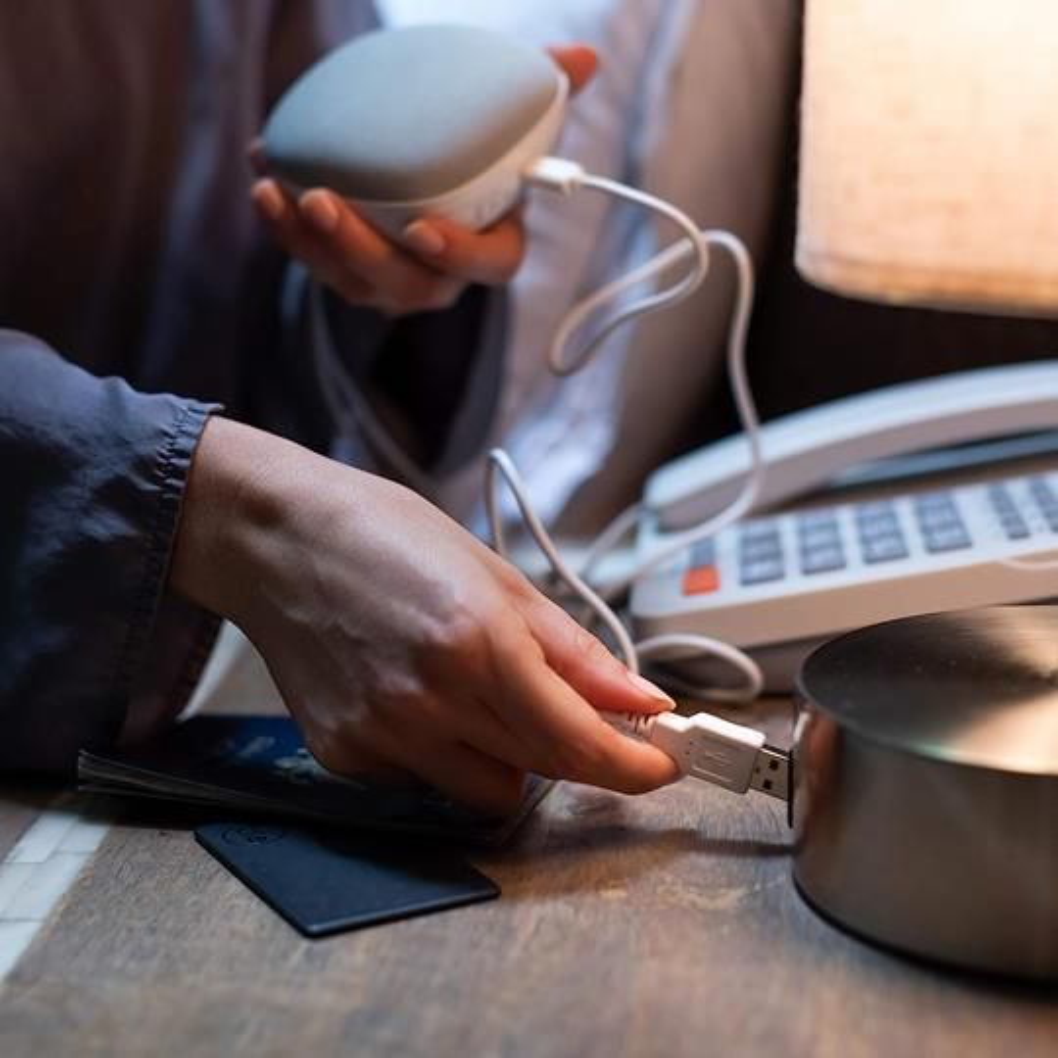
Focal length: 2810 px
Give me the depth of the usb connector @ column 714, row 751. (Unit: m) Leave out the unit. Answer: 0.708
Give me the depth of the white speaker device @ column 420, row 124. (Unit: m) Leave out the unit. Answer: 0.852
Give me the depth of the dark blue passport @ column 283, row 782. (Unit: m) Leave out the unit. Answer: 0.730
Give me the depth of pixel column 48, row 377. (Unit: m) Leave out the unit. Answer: 0.752
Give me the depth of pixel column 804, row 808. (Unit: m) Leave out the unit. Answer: 0.663
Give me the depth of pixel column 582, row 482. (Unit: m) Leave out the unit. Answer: 1.065
